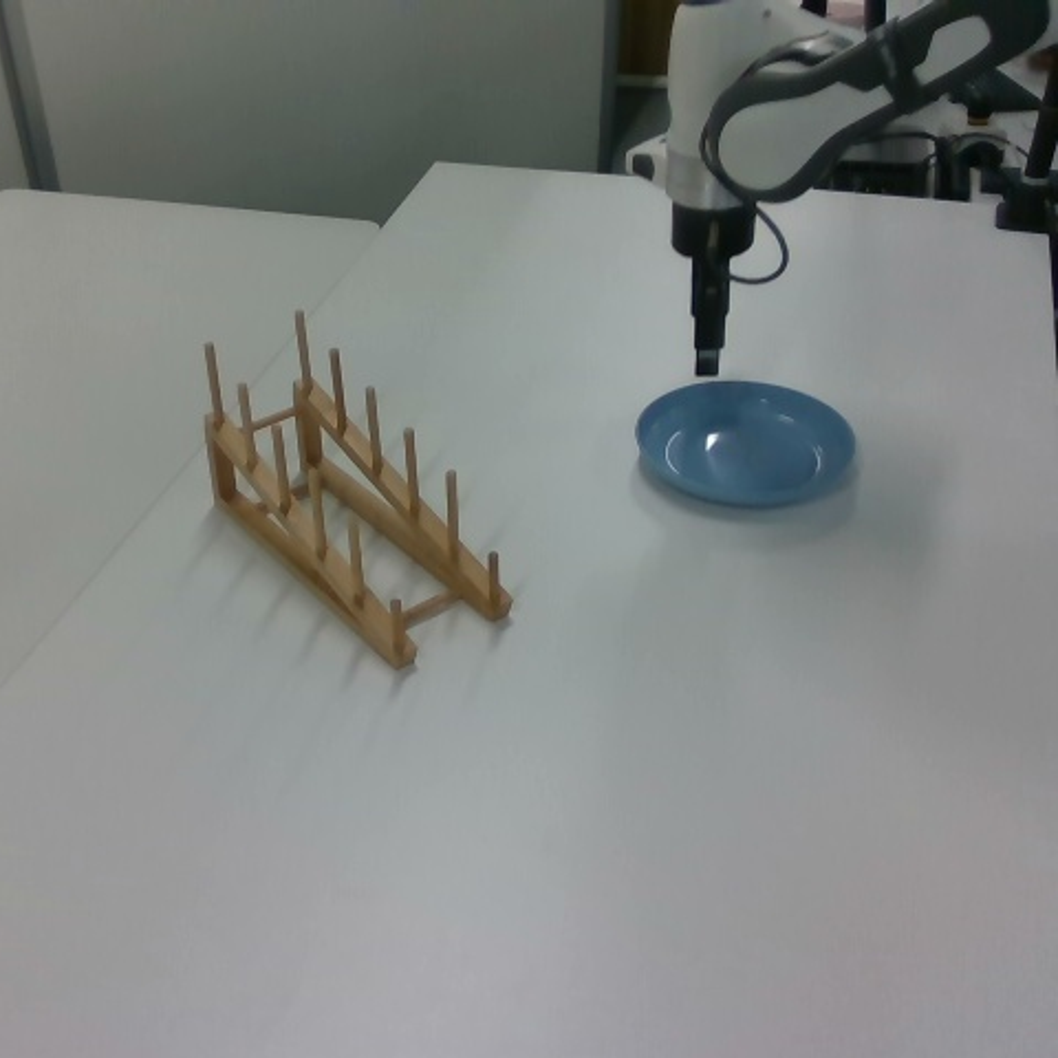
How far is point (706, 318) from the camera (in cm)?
123.4
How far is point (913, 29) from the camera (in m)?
0.950
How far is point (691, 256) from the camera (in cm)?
123.9
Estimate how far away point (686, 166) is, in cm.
118.1
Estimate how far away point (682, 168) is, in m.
1.186
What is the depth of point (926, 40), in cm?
94.8
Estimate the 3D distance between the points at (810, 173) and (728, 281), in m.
0.223
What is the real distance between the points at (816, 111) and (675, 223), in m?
0.239
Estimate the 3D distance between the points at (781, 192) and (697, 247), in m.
0.172
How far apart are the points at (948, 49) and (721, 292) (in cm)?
31.3
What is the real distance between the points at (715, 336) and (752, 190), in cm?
20.3
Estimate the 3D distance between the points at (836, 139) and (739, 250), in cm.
21.9
